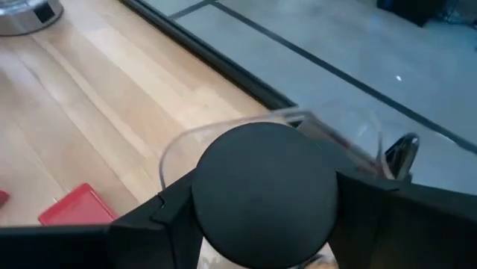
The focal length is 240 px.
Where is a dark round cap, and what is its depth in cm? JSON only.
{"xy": [262, 192], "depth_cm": 7.7}
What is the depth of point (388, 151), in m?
0.296
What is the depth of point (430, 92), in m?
1.614
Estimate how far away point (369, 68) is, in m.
1.714
